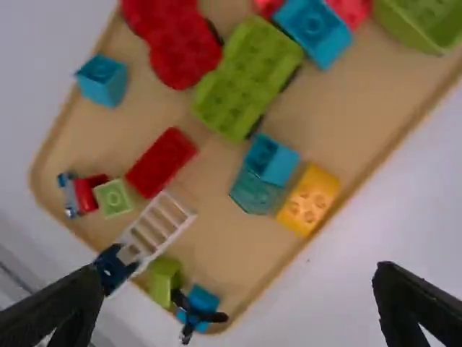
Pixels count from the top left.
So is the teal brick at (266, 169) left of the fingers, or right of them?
Right

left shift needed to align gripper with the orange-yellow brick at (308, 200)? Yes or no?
No

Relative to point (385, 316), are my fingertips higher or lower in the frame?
Higher

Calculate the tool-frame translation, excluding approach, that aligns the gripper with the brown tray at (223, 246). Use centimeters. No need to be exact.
1 cm left, 12 cm down

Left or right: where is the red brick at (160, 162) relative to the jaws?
Left

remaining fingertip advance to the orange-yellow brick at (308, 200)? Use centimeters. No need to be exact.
14 cm

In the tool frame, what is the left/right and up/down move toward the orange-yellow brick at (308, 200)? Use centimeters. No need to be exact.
6 cm right, 5 cm down

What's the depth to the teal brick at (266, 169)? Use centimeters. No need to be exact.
23 cm

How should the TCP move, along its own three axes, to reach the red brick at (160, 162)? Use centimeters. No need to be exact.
7 cm left, 3 cm down, 17 cm forward

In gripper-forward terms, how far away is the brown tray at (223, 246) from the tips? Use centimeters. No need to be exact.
15 cm

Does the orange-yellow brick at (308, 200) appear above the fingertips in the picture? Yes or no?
Yes

